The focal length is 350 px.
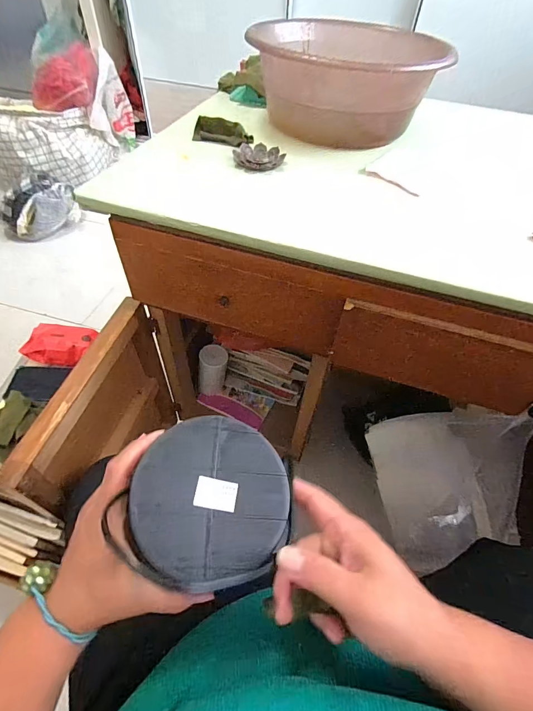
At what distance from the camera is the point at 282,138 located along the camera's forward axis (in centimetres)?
58.1

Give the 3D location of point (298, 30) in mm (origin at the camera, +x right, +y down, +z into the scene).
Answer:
(54, -545, 596)

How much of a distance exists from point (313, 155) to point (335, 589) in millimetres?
551

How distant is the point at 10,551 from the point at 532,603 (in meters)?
0.879

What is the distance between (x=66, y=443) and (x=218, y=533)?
0.413m

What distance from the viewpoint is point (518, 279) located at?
1.409 feet

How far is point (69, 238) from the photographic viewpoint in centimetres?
169.0

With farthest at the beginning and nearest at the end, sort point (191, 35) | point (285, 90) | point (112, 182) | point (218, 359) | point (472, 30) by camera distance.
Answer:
point (191, 35) > point (472, 30) > point (218, 359) > point (285, 90) > point (112, 182)

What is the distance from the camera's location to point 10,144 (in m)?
1.565

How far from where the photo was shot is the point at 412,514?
0.675m

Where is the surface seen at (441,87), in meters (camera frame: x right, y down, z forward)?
(0.775, -1.181, 1.564)

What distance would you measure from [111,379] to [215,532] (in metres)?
0.466

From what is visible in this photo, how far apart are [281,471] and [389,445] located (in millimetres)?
502

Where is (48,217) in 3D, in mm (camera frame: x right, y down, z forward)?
(-965, -610, 1565)

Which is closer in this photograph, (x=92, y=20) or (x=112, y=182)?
(x=112, y=182)

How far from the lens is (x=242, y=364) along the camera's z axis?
3.119ft

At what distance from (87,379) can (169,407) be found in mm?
386

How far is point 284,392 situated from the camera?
0.934 m

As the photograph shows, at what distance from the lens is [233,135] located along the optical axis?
1.789 ft

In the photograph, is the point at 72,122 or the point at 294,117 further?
the point at 72,122

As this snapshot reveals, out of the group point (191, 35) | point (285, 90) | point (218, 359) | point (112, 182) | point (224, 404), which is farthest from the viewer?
point (191, 35)

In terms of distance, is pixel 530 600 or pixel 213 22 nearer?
pixel 530 600

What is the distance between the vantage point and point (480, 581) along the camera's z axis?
57.5 centimetres
